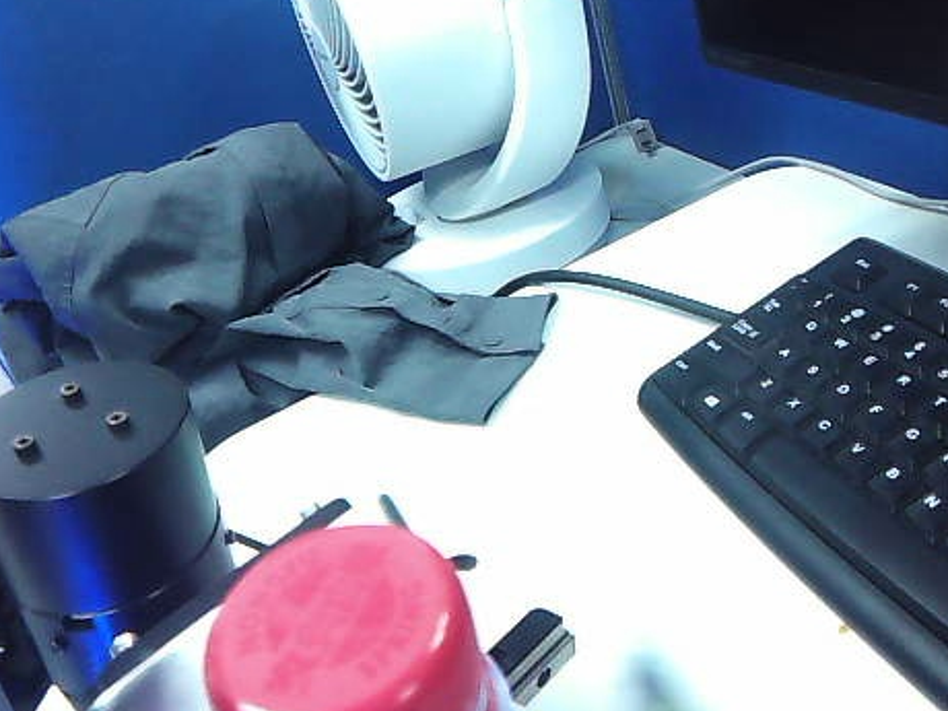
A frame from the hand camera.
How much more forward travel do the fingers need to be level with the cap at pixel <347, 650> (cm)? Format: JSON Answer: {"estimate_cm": 1}
